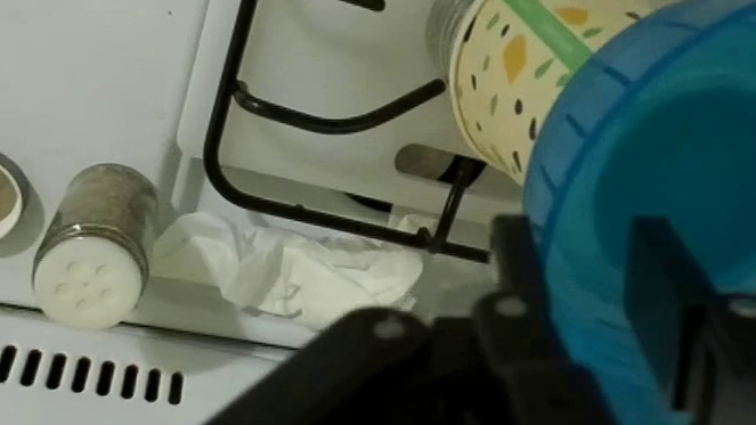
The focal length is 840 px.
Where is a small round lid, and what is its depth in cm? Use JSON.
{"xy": [88, 278], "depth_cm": 32.1}
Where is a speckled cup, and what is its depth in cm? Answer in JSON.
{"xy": [519, 25], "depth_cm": 27.1}
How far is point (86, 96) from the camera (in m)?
0.38
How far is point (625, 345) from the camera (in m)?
0.20
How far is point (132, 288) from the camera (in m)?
0.33
